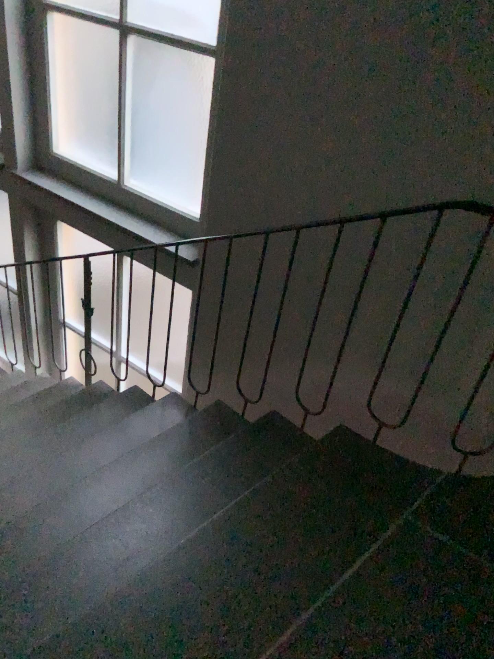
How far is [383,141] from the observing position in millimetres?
1999

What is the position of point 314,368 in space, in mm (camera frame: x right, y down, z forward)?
(308, 208, 2484)

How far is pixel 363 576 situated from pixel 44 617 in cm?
85

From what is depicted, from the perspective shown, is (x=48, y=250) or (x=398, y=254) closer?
(x=398, y=254)

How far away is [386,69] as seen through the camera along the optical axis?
6.24 ft

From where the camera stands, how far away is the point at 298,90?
212 cm

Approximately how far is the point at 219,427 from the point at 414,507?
0.90 m

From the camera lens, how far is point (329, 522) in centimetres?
164

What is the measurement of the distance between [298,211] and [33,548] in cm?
160

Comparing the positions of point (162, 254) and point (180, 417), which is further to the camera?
point (162, 254)

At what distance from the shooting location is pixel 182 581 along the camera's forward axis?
4.65 ft

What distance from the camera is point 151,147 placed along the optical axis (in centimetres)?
304

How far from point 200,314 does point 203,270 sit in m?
0.24

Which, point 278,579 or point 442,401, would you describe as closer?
point 278,579

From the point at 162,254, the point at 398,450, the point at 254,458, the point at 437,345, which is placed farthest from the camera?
the point at 162,254

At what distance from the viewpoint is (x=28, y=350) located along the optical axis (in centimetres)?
400

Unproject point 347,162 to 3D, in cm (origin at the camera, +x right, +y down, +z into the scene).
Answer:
(39, -62, 212)

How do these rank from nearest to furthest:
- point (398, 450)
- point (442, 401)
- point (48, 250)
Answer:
1. point (442, 401)
2. point (398, 450)
3. point (48, 250)

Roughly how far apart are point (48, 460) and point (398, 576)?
1.54 meters

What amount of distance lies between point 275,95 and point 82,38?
4.89 ft

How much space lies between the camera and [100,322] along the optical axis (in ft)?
13.5

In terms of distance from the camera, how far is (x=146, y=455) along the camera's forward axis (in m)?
2.20

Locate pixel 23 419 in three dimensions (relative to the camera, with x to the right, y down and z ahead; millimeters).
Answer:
(-1206, 526, 2959)
